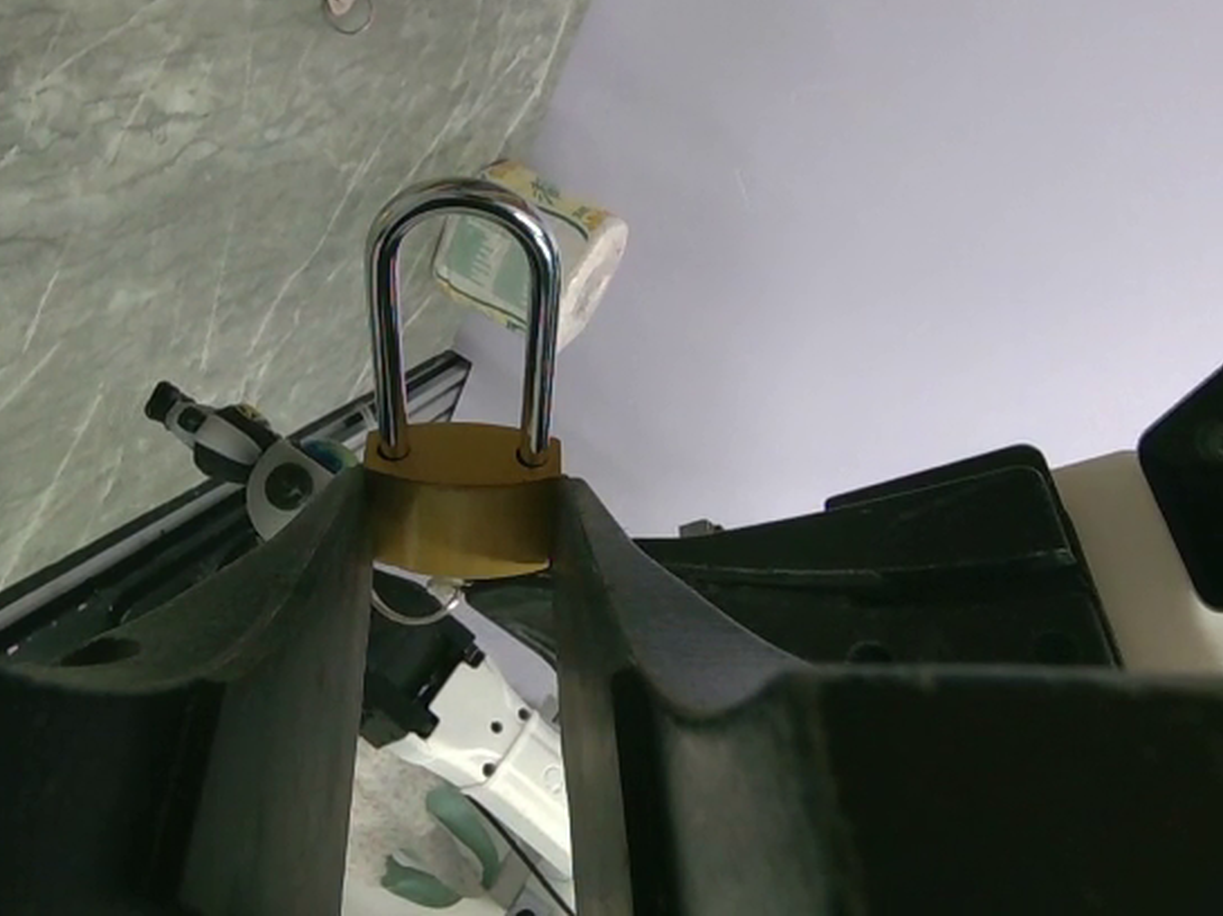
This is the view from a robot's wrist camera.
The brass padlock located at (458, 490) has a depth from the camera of 0.126 m.
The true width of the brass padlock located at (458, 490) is 0.024 m.
